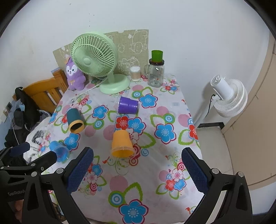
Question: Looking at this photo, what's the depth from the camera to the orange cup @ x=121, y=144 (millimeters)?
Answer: ~290 millimeters.

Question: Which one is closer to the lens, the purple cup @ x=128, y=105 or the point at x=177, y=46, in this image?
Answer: The purple cup @ x=128, y=105.

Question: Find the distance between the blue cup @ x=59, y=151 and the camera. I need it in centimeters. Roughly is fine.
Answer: ~33 centimeters.

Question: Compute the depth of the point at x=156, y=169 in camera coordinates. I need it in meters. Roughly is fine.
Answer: ~0.30 meters.

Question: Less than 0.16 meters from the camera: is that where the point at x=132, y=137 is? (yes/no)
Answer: No.

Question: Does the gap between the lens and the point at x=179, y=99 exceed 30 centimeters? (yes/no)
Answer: Yes.

